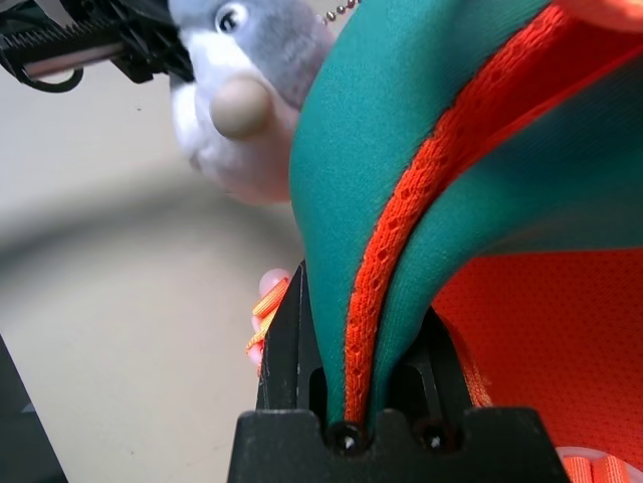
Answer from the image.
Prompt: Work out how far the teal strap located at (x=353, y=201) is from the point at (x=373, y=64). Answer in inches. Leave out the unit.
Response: 0.9

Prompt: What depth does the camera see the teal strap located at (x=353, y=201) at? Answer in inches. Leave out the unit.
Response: 2.6

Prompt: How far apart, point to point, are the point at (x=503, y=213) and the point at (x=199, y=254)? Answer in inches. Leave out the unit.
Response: 10.9

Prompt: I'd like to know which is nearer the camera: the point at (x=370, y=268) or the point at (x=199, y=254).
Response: point at (x=370, y=268)

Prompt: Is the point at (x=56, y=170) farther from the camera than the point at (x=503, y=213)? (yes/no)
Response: yes

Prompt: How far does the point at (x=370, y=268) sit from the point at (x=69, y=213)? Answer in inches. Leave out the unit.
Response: 14.0

